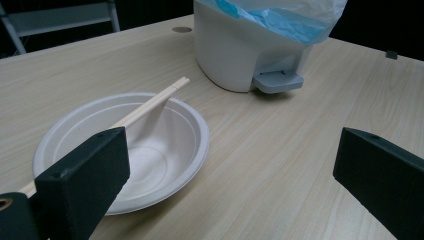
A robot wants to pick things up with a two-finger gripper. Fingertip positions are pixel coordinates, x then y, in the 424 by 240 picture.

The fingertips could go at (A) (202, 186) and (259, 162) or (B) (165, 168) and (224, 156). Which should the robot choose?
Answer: B

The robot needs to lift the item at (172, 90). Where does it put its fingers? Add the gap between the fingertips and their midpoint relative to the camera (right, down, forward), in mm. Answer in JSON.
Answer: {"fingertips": [[115, 153], [211, 137]], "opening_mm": 90, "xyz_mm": [-44, 24, 206]}

